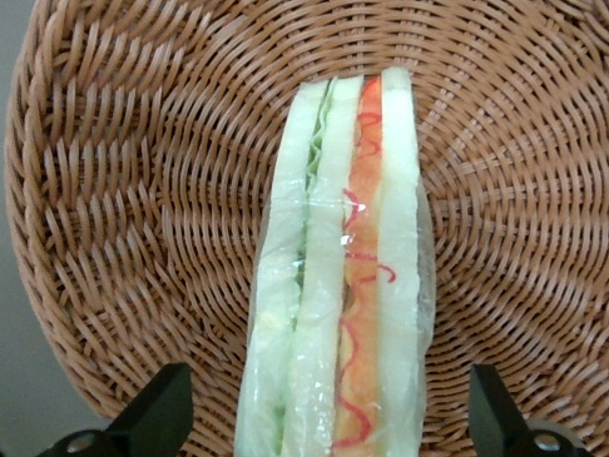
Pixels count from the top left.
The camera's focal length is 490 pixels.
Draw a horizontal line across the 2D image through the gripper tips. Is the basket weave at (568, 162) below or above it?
above
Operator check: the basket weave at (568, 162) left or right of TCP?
right
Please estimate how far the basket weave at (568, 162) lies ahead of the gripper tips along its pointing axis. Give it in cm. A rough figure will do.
~5 cm
